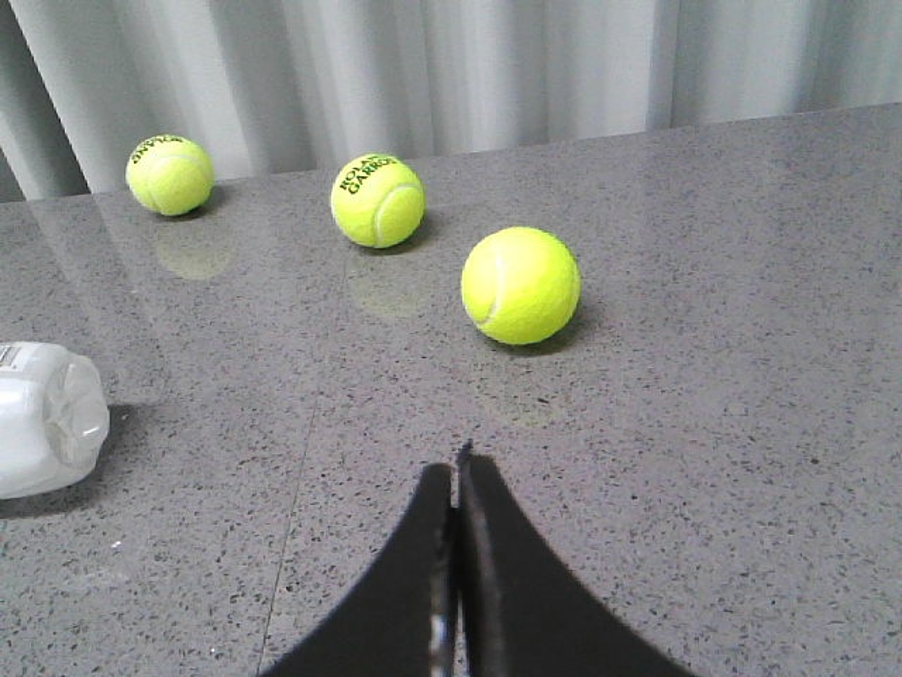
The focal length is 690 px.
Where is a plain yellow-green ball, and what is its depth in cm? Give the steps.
Position in the image: (520, 287)
Edge pixels: (461, 286), (581, 286)
Span in pixels = 581 − 461 = 120 px
Physical span ≈ 6.6 cm
Distance = focal length × physical span ÷ span in pixels = 690 × 6.6 ÷ 120 = 38.0 cm
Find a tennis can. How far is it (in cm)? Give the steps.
Position in the image: (42, 421)
Edge pixels: (55, 344), (55, 490)
Span in pixels = 490 − 344 = 146 px
Physical span ≈ 6.9 cm
Distance = focal length × physical span ÷ span in pixels = 690 × 6.9 ÷ 146 = 32.6 cm
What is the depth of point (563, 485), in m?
0.32
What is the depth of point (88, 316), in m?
0.48
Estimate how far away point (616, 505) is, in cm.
30.3
